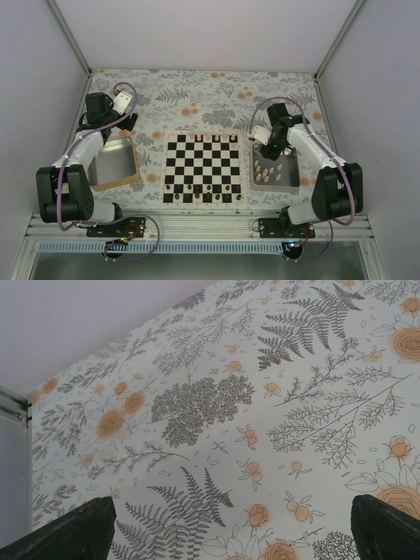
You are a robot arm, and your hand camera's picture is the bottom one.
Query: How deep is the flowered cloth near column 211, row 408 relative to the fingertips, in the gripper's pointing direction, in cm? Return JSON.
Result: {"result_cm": 19.9}
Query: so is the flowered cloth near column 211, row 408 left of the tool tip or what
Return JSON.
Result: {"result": true}
